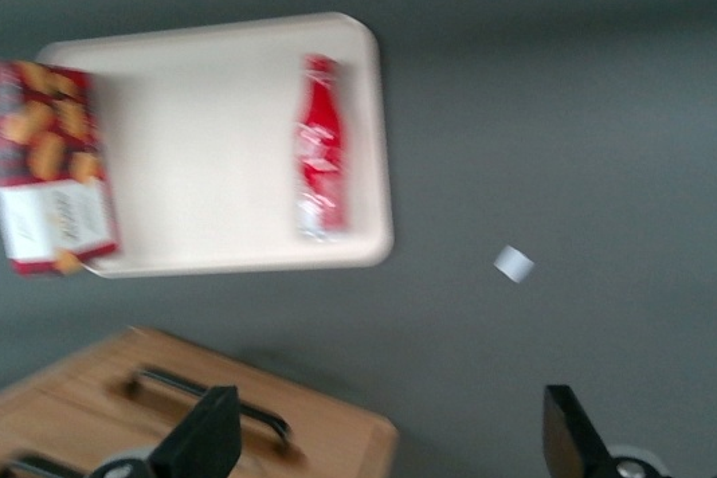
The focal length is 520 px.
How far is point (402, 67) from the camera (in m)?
0.556
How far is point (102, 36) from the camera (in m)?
0.580
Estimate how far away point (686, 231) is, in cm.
55.4
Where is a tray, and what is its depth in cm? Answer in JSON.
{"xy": [199, 106], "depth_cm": 57.9}
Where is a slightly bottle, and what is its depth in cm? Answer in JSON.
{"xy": [321, 203], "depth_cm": 53.5}
